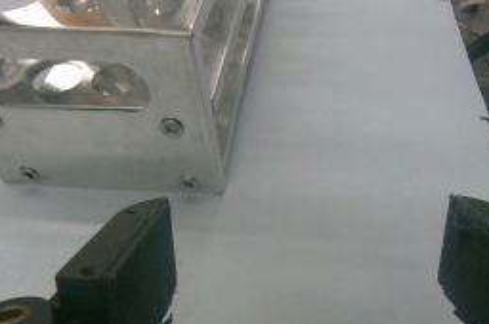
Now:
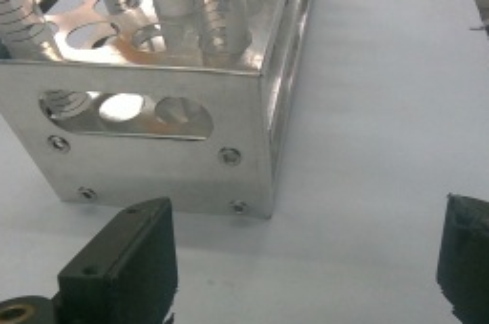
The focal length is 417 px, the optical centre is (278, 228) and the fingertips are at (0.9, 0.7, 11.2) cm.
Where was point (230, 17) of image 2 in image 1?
out of view
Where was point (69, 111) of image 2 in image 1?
[0, 83]
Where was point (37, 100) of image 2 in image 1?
out of view
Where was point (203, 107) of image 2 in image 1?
[137, 74]
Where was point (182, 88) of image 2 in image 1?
[111, 52]
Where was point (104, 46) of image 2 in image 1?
[27, 8]
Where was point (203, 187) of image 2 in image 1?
[149, 162]
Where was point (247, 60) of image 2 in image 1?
[178, 19]
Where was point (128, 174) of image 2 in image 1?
[70, 150]
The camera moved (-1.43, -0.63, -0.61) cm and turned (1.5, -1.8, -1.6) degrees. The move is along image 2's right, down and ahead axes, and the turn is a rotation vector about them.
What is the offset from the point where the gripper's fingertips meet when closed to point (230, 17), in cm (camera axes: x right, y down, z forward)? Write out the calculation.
Match in image 1: out of view, so can't triangulate
Depth: about 14.8 cm
Right of the camera = (x - centre x) * depth / focal length = (230 - 278) * 14.8 / 417 = -1.7 cm
Down from the camera = (y - centre y) * depth / focal length = (17 - 228) * 14.8 / 417 = -7.5 cm
From the fingertips = (right, down, depth) - fingertips = (-1.7, -7.5, 14.8) - (0.9, 0.7, 11.2) = (-2.6, -8.2, 3.6) cm
Between the fingers? no
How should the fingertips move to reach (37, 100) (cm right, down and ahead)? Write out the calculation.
Match in image 1: out of view, so can't triangulate
Depth: about 14.8 cm
Right of the camera: about -8.7 cm
Down from the camera: about -4.6 cm
From the fingertips = (right, down, depth) - fingertips = (-8.7, -4.6, 14.8) - (0.9, 0.7, 11.2) = (-9.6, -5.3, 3.6) cm
Between the fingers? no
